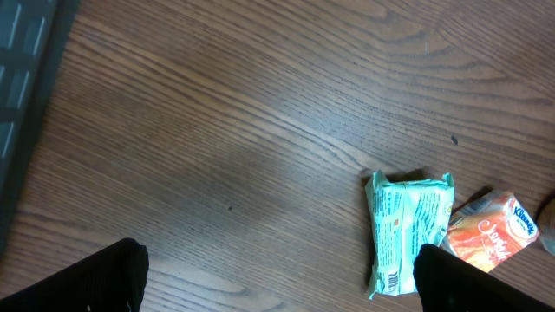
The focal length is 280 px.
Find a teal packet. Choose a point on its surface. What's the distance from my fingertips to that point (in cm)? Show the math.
Where the fingertips would meet: at (275, 256), depth ≈ 9.5 cm
Teal packet: at (411, 204), depth ≈ 23.8 cm
Forward = object depth - fingertip depth = 23.8 - 9.5 = 14.3 cm
Right of the fingertips ≈ 11.4 cm
Down from the fingertips ≈ 0.7 cm
Distance = sqrt(forward^2 + right^2 + down^2) = sqrt(14.3^2 + 11.4^2 + 0.7^2) = 18.3 cm
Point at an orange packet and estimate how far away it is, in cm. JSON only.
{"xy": [492, 230], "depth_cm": 24.9}
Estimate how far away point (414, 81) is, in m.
0.257
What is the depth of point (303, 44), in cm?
24.4
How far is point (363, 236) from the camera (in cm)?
27.0
